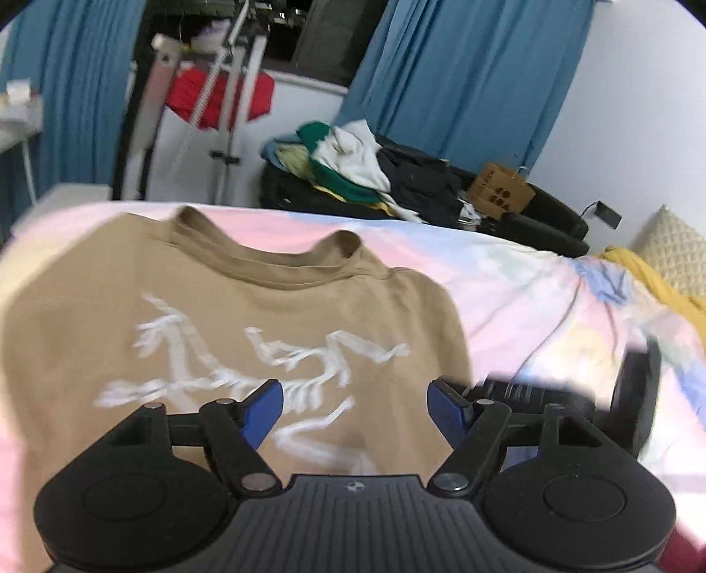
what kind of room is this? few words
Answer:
a bedroom
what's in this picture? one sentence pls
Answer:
A black gripper with blue pads is over a tan shirt with a white skeleton-like print, laid out on pastel bedding, with a pile of clothes and blue curtains behind.
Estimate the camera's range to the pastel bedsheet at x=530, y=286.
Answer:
611 millimeters.
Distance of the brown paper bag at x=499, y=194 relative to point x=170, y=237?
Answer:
1642 millimeters.
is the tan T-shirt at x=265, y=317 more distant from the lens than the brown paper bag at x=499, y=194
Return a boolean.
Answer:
False
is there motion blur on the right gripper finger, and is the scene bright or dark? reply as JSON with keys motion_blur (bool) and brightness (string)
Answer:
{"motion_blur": true, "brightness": "bright"}
